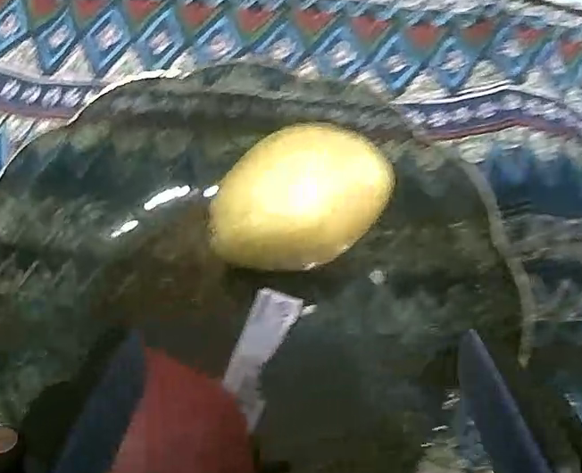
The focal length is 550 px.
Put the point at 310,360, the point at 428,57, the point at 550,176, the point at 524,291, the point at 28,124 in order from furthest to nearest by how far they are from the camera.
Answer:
the point at 428,57 → the point at 28,124 → the point at 550,176 → the point at 310,360 → the point at 524,291

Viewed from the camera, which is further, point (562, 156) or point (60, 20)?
point (60, 20)

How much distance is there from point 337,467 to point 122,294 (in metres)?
0.130

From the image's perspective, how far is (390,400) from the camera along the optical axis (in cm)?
23.7

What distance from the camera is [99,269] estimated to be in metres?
0.263

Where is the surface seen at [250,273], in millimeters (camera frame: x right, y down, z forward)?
(-20, 18, 265)

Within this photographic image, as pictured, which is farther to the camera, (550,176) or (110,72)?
(110,72)

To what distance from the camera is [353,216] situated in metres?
0.224

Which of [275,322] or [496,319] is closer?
[496,319]

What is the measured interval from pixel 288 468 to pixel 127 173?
164 millimetres

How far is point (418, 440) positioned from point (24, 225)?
0.720ft

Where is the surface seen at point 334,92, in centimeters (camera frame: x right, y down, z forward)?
(2.1, -6.9, 25.6)

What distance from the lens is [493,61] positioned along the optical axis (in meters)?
0.297

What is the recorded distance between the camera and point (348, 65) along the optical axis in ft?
1.031

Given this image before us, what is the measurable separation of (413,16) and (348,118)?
0.396ft

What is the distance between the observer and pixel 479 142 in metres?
0.282

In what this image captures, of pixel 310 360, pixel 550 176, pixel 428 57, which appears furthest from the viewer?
pixel 428 57

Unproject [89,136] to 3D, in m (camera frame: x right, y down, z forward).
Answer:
(-0.102, -0.049, 0.259)

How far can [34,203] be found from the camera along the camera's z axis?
0.259 m

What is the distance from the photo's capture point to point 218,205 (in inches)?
9.37

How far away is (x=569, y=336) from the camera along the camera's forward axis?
0.754ft

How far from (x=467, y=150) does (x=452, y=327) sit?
10.5 centimetres

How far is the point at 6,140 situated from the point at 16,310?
0.344 ft
